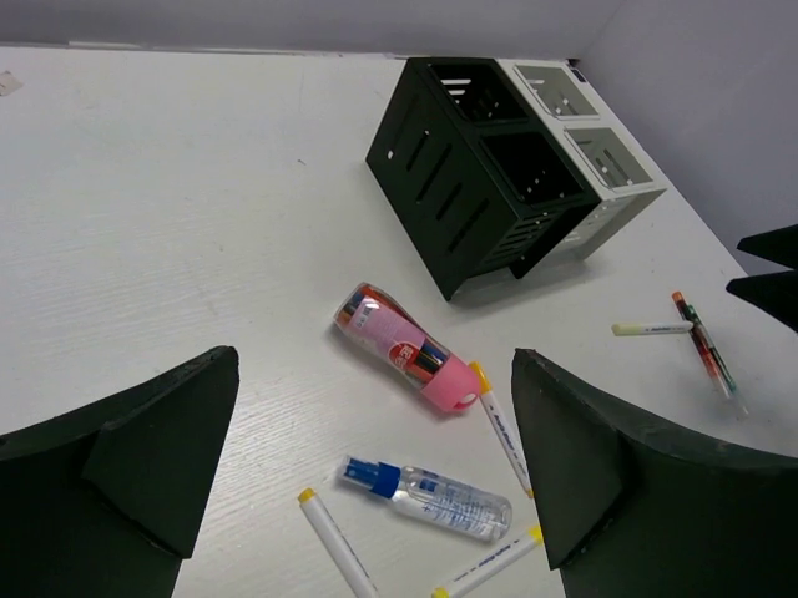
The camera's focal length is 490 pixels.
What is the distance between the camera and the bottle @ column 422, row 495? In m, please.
0.358 meters
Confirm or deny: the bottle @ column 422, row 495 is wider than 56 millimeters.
no
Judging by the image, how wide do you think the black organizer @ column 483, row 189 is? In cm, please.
16.0 centimeters
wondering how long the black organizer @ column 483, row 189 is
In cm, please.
22.5 centimeters
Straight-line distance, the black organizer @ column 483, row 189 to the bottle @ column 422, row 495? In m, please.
0.243 meters
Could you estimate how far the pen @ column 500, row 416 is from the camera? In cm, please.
43.2 centimeters
